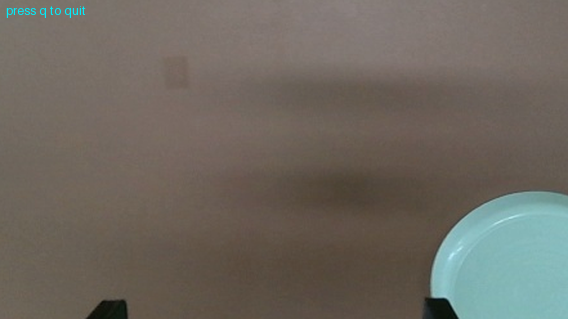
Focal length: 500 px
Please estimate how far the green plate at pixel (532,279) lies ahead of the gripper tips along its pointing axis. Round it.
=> ~0.26 meters
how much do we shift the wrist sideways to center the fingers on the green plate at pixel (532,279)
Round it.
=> right 0.20 meters
